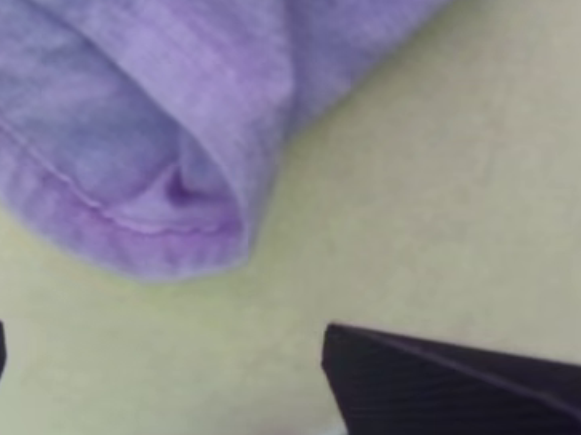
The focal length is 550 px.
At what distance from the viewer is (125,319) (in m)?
0.183

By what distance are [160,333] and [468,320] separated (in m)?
0.121

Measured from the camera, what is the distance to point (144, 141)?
6.09 inches

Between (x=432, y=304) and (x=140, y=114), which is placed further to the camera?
(x=432, y=304)

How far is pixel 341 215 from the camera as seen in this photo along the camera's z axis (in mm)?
181

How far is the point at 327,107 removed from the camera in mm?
159

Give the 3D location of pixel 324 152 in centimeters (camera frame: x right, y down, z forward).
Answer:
(1.1, -2.0, 17.0)

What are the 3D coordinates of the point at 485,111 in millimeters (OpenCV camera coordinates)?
(67, -34, 175)

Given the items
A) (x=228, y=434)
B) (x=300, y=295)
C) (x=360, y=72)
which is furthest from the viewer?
(x=228, y=434)

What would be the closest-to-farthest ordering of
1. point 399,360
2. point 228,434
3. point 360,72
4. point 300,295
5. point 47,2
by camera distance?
1. point 399,360
2. point 47,2
3. point 360,72
4. point 300,295
5. point 228,434

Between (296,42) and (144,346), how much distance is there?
0.384 feet

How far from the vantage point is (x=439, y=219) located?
0.190 metres

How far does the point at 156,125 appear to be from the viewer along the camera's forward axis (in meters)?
0.153

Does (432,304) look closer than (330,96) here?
No

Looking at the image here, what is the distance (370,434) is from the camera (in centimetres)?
9.5

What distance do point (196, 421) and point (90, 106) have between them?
13.3cm

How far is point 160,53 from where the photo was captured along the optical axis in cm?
13.6

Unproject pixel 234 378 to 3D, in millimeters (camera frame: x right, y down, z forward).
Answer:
(-20, 61, 204)

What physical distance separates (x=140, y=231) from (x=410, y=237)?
9.2 cm

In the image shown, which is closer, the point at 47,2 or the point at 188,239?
the point at 47,2

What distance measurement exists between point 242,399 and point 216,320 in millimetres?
41

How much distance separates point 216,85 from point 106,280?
7.8 centimetres

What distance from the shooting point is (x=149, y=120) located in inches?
5.98
